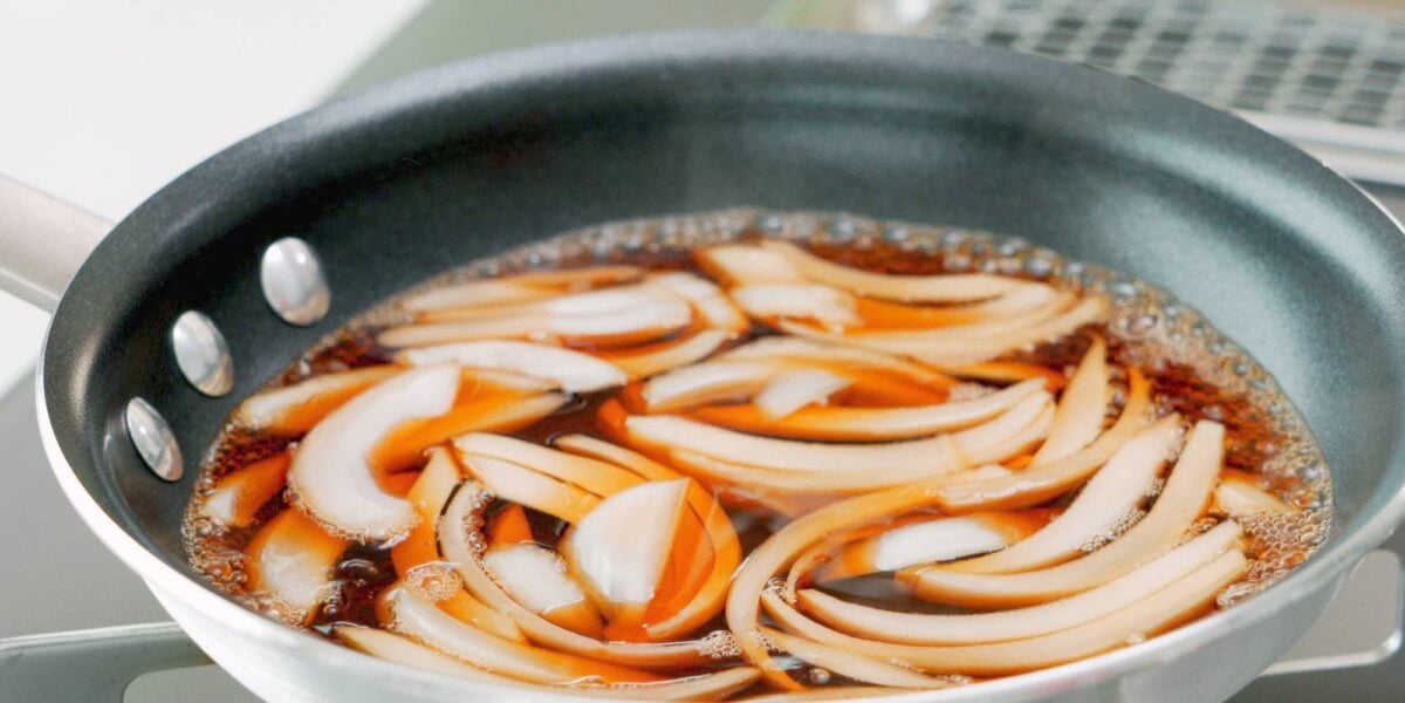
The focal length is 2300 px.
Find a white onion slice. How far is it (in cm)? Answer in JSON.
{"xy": [1030, 614], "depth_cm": 33.0}
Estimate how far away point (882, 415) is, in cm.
38.5
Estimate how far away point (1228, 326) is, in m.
0.406
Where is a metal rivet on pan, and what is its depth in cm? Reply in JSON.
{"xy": [294, 281], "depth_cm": 40.9}
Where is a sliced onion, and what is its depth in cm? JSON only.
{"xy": [1054, 642], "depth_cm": 32.4}
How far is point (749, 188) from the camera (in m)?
0.449
